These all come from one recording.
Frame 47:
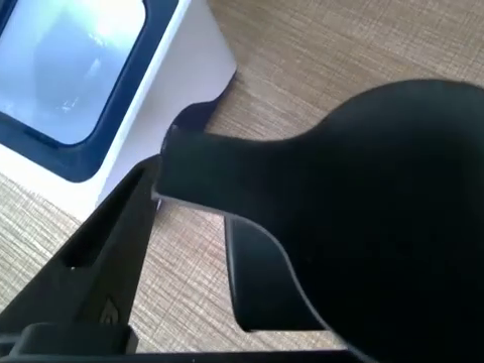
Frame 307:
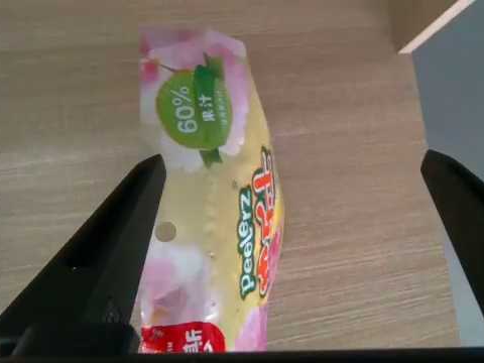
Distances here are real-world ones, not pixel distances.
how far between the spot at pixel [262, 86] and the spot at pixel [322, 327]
Best guess: 241 mm.
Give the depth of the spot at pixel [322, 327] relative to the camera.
I'd estimate 312 mm.
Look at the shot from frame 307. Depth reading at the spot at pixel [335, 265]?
Its depth is about 317 mm.
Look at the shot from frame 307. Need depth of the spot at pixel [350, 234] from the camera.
320 mm.
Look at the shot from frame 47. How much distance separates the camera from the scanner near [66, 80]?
133 mm or so.
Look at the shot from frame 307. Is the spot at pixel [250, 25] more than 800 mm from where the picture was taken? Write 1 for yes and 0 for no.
0
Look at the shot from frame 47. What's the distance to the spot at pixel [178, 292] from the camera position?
I'd say 167 mm.
